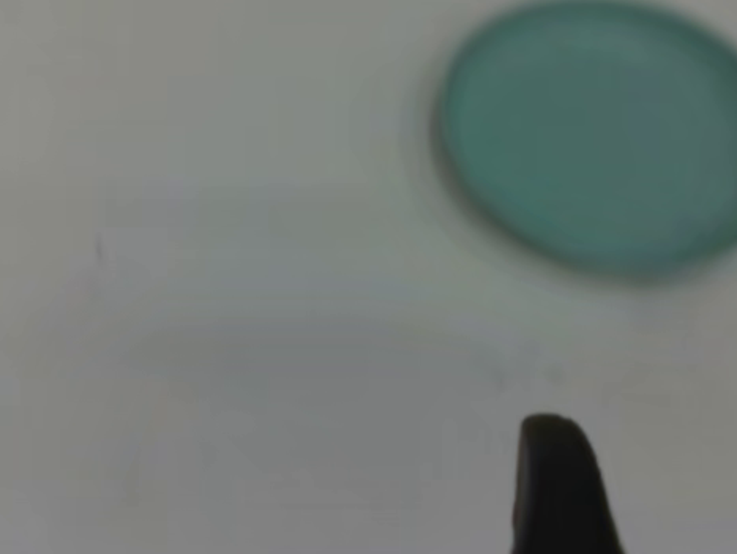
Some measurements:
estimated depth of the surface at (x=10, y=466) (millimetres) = 431
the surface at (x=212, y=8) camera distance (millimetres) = 572
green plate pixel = (x=617, y=133)
